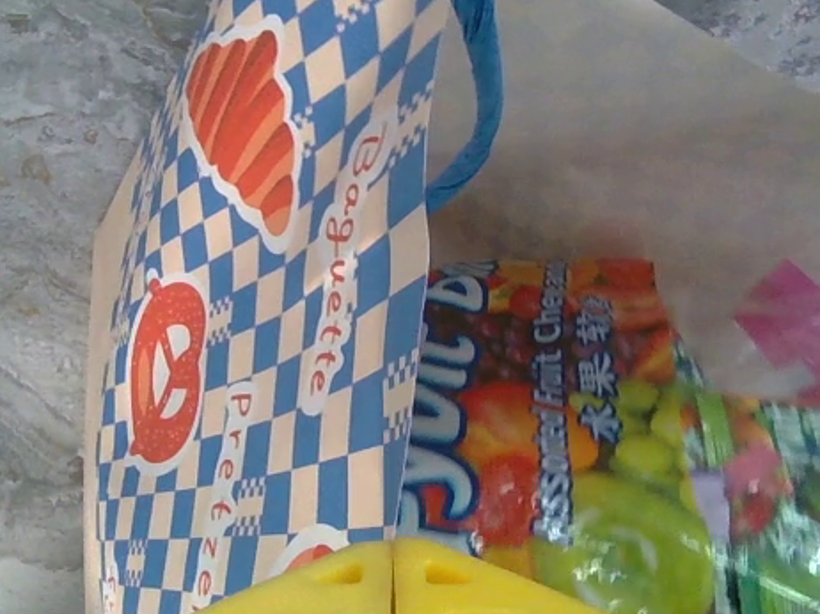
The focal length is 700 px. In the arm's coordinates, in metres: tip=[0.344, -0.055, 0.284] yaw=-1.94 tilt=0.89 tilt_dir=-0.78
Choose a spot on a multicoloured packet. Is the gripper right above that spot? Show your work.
Multicoloured packet: pixel (563, 455)
Going straight down, the gripper lands at: (267, 573)
Gap right in the image ≈ 0.085 m
Gap up in the image ≈ 0.031 m
Image right, in the arm's axes = (cos(yaw), sin(yaw)) = (cos(-1.94), sin(-1.94)) = (-0.361, -0.933)
Image up, in the arm's axes = (-sin(yaw), cos(yaw)) = (0.933, -0.361)
Move = gap right · image right + gap up · image up = 0.085 · (-0.361, -0.933) + 0.031 · (0.933, -0.361) = (-0.002, -0.090) m
Goal = tip + move = (0.344, -0.055) + (-0.002, -0.090) = (0.342, -0.145) m
Distance to move = √((-0.002)² + (-0.090)²) = 0.090 m
Lined up (within 0.02 m)? 0.090 ≥ 0.02, so no
